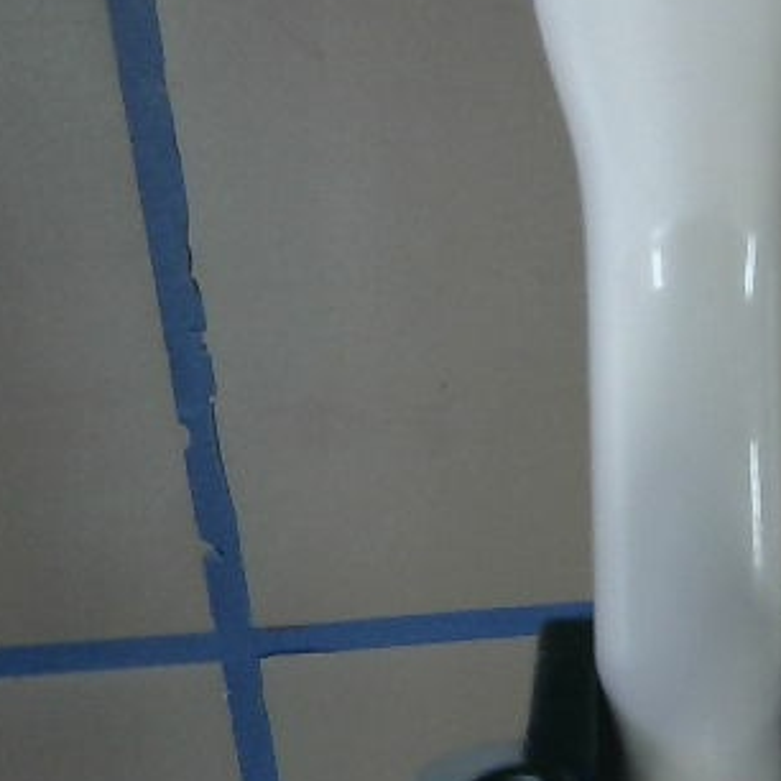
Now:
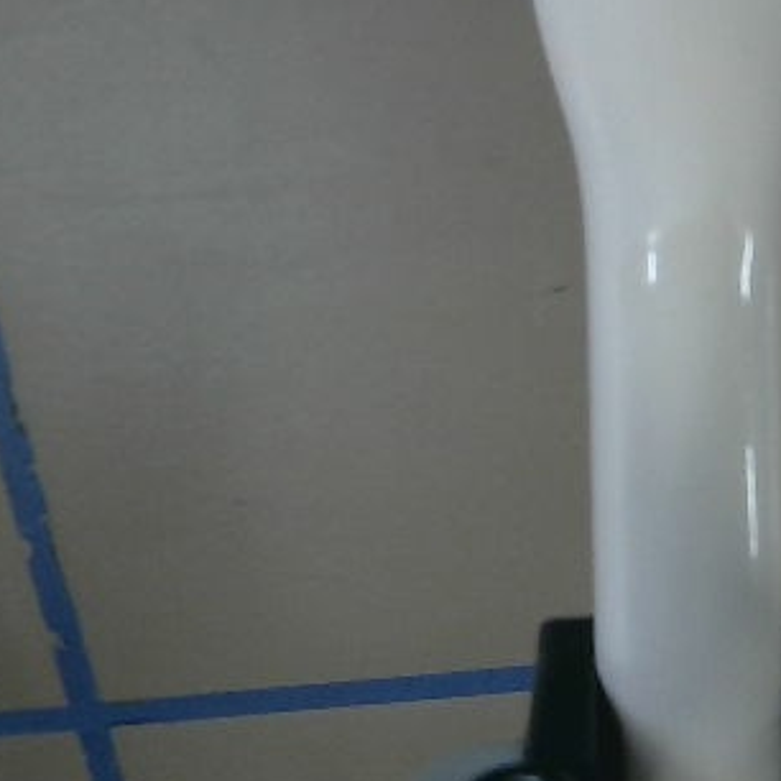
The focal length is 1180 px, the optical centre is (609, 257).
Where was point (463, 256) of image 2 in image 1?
hidden
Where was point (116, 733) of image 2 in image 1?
[264, 664]
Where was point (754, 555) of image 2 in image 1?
moved
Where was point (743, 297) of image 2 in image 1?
moved
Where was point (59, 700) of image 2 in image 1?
[207, 626]
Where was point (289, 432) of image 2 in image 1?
[513, 305]
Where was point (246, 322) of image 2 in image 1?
[479, 169]
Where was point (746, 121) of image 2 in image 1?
moved
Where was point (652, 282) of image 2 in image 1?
moved
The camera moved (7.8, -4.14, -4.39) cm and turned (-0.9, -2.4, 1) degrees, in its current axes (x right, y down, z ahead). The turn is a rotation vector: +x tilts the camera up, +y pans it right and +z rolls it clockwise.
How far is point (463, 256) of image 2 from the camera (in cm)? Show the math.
In image 1: hidden, so can't triangulate
Estimated depth ≈ 31.1 cm
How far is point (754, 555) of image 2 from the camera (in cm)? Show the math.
In image 1: it moved, so can't triangulate
Estimated depth ≈ 13.8 cm
